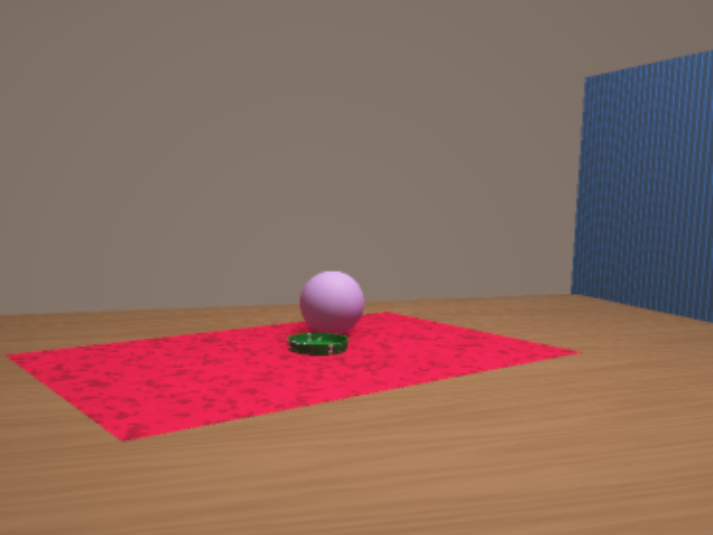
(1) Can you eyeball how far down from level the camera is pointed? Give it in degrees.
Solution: 6
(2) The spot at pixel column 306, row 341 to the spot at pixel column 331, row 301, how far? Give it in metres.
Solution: 0.050
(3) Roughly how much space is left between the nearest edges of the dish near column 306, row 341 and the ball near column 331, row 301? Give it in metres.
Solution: 0.017
